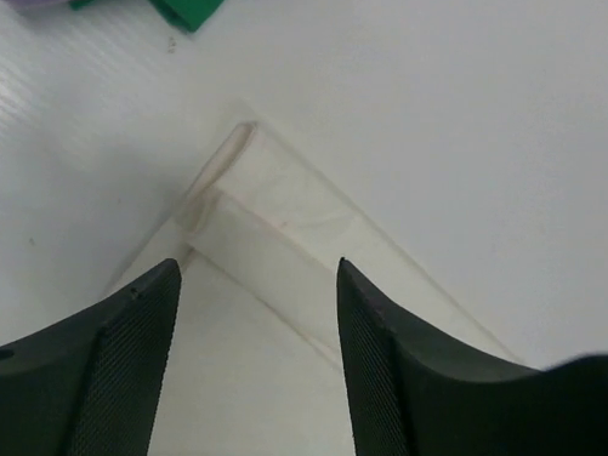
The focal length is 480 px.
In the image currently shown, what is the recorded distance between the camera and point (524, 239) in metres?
0.39

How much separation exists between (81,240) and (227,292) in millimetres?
83

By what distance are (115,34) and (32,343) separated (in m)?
0.18

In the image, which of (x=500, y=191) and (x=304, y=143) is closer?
(x=304, y=143)

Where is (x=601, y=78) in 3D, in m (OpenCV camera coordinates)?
(0.248, -0.126, 0.407)

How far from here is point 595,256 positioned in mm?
445

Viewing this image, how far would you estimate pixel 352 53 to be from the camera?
0.28 meters

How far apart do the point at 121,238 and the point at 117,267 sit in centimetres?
1.5

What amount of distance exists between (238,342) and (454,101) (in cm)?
21.5

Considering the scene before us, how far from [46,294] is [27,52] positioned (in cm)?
11.1

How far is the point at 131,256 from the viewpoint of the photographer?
0.778 ft

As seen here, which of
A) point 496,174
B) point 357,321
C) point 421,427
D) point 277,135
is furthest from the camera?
point 496,174

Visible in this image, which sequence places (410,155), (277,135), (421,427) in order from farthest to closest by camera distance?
(410,155), (277,135), (421,427)

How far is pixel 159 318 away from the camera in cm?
12.6

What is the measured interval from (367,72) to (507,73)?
127 mm

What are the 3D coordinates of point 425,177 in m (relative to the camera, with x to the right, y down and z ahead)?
(0.082, -0.034, 0.327)

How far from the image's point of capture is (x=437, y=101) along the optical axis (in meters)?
0.32

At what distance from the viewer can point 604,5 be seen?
39.3cm

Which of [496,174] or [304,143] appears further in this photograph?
[496,174]

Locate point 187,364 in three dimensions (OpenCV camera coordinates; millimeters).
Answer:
(-64, 75, 260)

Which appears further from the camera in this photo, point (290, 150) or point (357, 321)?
point (290, 150)

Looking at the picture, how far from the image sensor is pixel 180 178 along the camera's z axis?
243 mm

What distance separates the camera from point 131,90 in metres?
0.22
